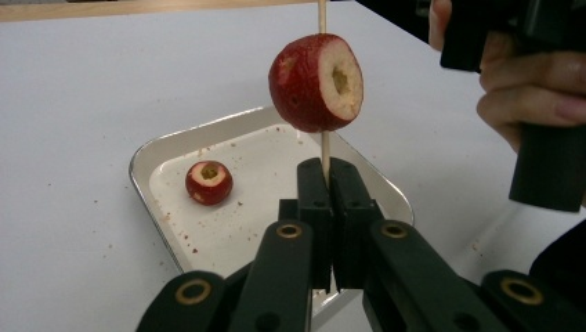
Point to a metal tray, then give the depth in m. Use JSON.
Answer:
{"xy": [141, 181], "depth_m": 0.189}

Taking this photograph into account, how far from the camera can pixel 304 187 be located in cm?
8.3

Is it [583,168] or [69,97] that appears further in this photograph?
[69,97]

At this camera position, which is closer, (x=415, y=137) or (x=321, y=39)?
(x=321, y=39)

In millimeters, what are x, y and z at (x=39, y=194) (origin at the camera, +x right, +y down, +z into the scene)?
(-154, 18, 181)

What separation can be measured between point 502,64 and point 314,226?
0.12 meters

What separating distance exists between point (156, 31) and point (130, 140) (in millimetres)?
187

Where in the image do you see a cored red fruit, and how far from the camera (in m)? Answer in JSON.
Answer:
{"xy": [317, 83], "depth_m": 0.072}

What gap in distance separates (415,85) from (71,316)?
393mm

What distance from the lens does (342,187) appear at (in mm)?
82

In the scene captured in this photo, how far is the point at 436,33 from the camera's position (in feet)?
0.50

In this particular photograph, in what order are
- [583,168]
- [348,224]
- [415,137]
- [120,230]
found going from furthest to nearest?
[415,137]
[120,230]
[583,168]
[348,224]

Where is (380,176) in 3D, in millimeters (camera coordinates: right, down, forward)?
(65, 8, 220)

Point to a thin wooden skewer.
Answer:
(325, 147)

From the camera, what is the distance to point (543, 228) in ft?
0.79

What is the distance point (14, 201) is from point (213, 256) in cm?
12.3

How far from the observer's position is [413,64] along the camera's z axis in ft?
1.39

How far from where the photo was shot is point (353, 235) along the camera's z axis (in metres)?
0.07

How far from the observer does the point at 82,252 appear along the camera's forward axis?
6.38 inches

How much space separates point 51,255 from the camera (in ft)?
0.52
